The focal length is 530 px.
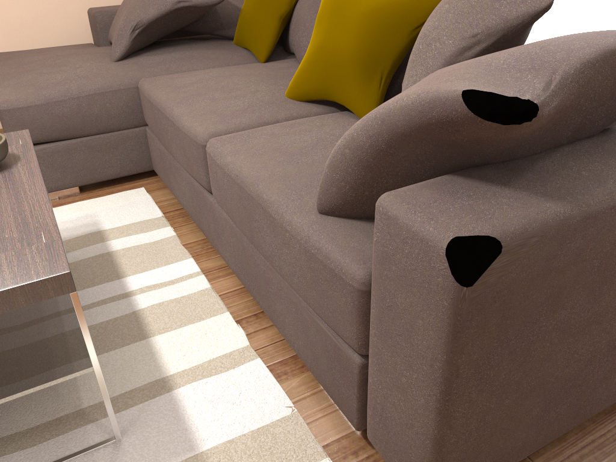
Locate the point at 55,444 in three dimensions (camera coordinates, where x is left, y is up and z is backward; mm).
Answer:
(683, -576, -1441)

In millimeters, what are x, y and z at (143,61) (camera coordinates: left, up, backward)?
(888, 914, -2880)

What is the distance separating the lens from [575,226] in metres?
0.94

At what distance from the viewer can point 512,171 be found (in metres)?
1.07

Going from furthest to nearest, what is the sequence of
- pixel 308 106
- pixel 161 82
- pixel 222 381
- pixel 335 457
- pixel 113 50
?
pixel 113 50, pixel 161 82, pixel 308 106, pixel 222 381, pixel 335 457

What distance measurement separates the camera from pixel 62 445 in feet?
4.71

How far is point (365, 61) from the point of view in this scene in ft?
6.21

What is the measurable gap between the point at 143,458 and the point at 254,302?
2.29ft

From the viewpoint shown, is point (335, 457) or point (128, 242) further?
point (128, 242)

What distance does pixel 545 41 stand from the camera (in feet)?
3.72

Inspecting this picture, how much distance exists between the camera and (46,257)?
1217mm

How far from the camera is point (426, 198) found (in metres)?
0.99

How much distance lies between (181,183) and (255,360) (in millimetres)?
1014

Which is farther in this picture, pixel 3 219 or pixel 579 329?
pixel 3 219

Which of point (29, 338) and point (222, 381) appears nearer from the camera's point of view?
point (29, 338)

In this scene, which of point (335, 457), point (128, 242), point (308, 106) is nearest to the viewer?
point (335, 457)

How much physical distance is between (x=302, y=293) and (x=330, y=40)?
1.04m

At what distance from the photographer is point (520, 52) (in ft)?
3.54

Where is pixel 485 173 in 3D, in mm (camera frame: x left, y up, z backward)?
(-357, 115, -1070)

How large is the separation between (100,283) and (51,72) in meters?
1.30

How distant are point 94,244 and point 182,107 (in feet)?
2.36

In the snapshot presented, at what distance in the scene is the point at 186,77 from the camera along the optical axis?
2594mm

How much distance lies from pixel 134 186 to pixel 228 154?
1.29 meters
